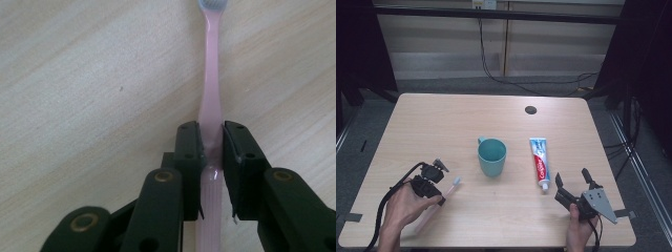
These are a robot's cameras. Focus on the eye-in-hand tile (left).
Distance from camera to the spot at column 122, row 26: does it exceed 27 cm?
a: Yes
b: No
b

Any idea how far the pink toothbrush at column 211, row 99 is from the spot at column 257, row 47?
a: 1.2 cm
b: 2.9 cm
c: 1.8 cm
d: 4.4 cm
d

closest to cam between the spot at column 260, row 225 and the spot at column 257, row 47?
a: the spot at column 257, row 47
b: the spot at column 260, row 225
b

Could you check which is nearer to the camera, the spot at column 162, row 185 or the spot at column 329, row 66?
a: the spot at column 329, row 66
b: the spot at column 162, row 185
b

What distance separates the spot at column 329, row 66 from the spot at column 217, row 164?
a: 9.1 cm
b: 5.1 cm
a

